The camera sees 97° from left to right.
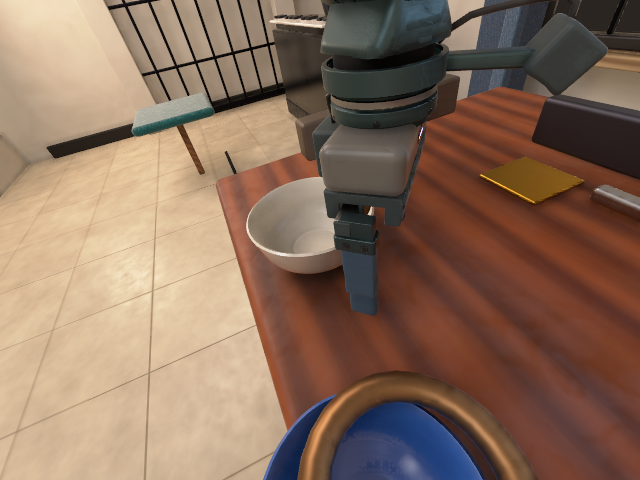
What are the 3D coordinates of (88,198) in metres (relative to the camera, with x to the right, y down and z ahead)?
(-1.856, -0.333, 2.289)

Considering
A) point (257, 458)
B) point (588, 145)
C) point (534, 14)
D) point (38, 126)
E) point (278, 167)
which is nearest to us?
point (588, 145)

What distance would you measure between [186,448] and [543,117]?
117.4cm

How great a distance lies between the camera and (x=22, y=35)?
2568 millimetres

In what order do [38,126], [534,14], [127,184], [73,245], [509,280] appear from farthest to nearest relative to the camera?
[38,126] → [127,184] → [73,245] → [534,14] → [509,280]

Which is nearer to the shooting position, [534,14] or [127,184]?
[534,14]

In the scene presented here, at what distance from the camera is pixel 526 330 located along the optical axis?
0.733 feet

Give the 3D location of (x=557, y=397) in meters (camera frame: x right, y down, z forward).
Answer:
(0.157, 0.104, 0.188)

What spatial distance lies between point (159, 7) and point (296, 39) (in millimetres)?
1725

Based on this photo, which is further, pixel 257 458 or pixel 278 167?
pixel 257 458

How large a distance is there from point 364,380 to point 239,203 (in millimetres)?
330

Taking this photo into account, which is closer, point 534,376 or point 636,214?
point 534,376

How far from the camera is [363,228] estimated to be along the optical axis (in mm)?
161

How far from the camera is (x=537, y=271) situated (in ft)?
0.857

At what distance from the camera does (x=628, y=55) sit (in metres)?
1.148

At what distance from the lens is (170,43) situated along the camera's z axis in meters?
2.994

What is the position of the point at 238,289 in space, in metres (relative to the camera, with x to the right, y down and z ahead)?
(-0.382, 0.232, 1.340)

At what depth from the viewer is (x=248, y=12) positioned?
3.099 m

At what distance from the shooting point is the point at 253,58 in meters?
3.247

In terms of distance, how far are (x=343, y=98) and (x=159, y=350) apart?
131.3 cm

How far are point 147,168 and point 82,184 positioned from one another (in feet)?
1.858

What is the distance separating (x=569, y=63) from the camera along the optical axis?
0.132m

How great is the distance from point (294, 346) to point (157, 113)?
220.9cm
